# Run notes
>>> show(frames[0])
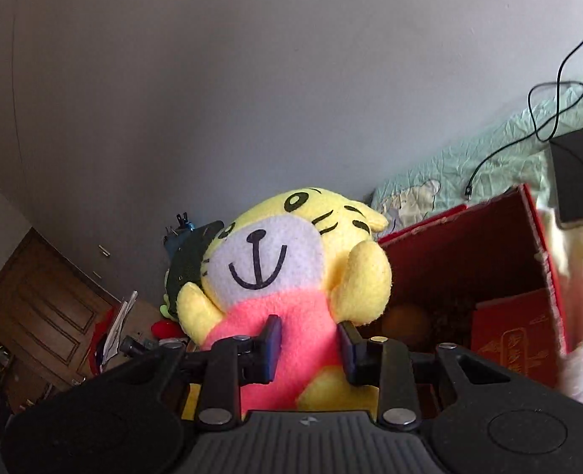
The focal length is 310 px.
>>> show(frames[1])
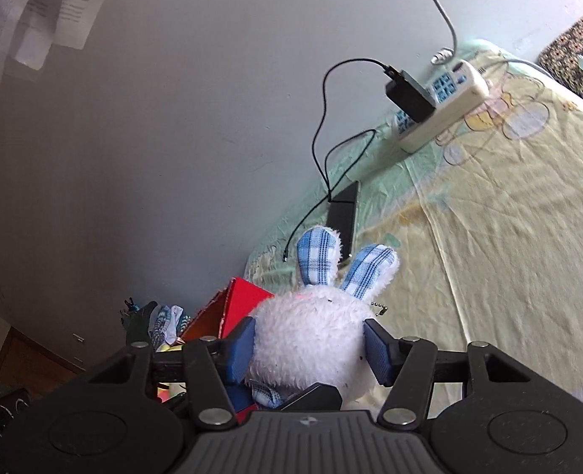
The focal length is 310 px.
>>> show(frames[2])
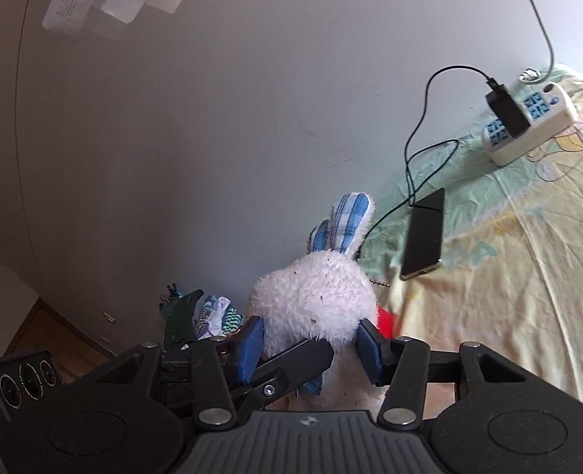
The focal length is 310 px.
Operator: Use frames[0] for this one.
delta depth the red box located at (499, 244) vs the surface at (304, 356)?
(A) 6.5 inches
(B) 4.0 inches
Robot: B
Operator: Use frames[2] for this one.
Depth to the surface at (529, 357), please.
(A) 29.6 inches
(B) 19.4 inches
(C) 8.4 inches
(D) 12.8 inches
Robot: C
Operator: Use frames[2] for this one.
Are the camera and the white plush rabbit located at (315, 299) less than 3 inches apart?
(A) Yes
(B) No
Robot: B
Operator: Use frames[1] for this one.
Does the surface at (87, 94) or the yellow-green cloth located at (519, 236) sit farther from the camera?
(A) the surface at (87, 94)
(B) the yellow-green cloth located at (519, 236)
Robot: A
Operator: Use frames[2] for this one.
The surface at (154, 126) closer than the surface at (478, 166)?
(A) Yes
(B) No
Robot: B
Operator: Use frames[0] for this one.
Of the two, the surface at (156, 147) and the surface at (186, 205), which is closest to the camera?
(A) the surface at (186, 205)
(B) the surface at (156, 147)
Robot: B
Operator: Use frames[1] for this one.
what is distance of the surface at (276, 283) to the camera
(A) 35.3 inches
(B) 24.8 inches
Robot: B
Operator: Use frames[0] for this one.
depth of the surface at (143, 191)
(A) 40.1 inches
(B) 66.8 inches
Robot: A
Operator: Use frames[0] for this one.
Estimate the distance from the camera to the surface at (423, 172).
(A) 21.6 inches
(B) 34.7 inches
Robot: A
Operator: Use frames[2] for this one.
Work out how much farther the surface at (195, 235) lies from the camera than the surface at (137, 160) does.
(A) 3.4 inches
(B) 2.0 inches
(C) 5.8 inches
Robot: C
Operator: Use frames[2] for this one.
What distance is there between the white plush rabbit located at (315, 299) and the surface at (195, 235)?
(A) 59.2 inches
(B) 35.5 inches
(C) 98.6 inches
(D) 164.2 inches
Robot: B
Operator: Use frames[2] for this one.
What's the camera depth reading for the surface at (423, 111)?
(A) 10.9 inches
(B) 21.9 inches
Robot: B
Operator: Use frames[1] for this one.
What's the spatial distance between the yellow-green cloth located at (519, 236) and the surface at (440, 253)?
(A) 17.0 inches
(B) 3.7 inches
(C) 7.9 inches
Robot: B
